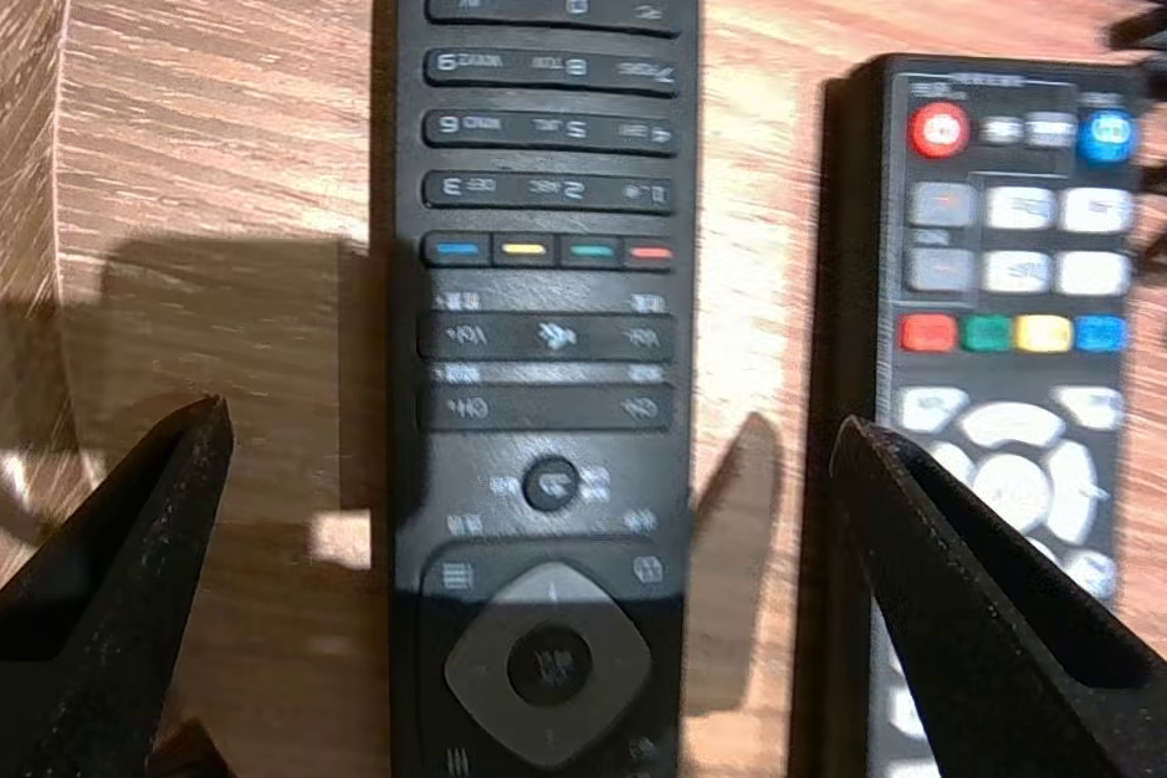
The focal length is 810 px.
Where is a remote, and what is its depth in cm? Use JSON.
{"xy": [546, 126], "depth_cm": 12.0}
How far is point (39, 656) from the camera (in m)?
0.080
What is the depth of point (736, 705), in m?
0.158
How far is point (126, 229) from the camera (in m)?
0.132
